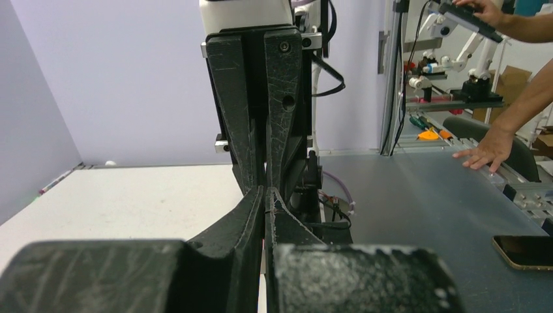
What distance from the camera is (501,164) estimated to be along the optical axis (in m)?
0.753

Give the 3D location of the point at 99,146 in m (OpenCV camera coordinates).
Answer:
(-0.605, -0.047, 0.965)

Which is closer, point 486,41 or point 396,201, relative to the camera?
point 396,201

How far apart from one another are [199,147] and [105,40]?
407 mm

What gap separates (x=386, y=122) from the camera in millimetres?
815

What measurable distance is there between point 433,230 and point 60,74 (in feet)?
3.602

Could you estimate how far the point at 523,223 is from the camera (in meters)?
0.564

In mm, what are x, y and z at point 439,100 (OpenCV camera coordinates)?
(752, -272, 1276)

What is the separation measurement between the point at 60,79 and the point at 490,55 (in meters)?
1.616

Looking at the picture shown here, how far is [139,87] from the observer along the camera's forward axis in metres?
0.855

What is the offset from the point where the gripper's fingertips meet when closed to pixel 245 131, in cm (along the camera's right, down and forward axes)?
(-1.3, -3.4, 2.4)

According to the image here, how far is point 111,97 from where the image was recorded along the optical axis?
0.878 metres

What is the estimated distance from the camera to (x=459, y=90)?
1294mm

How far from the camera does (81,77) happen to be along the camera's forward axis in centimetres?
85.5

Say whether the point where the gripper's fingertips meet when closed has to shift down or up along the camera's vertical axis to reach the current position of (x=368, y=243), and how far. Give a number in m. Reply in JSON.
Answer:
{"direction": "down", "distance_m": 0.146}

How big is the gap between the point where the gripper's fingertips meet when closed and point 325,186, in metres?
0.599

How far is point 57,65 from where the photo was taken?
2.762ft

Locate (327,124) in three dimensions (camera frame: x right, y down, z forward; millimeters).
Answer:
(162, -109, 876)

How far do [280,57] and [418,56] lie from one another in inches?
53.01

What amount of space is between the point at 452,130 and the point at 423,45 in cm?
38.9

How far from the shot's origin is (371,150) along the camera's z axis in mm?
886

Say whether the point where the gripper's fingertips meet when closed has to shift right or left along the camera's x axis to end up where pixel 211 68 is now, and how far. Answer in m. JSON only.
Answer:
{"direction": "left", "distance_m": 0.033}

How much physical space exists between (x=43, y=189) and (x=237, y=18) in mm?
973

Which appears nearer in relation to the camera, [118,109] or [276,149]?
[276,149]

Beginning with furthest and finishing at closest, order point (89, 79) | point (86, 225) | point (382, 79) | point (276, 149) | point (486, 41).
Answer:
1. point (486, 41)
2. point (89, 79)
3. point (382, 79)
4. point (86, 225)
5. point (276, 149)

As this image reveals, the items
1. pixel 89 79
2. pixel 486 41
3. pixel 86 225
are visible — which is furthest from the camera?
pixel 486 41

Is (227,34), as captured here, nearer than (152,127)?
Yes
